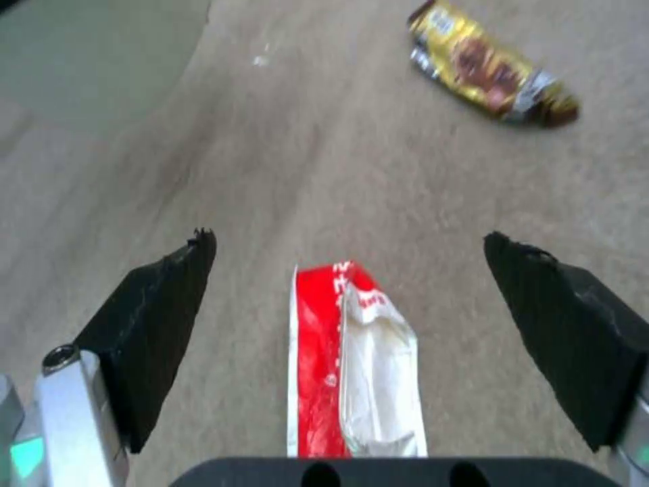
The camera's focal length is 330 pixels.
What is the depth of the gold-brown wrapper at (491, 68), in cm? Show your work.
Physical size ≈ 7.1 cm
Opposite edges: (469, 101), (506, 47)
Size in the image = √((506 − 469)² + (101 − 47)²) = 65 px
Depth = focal length × physical size ÷ size in the image = 330 × 7.1 ÷ 65 = 36.0 cm
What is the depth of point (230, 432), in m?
0.260
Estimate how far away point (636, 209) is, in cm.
27.5
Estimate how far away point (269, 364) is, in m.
0.278
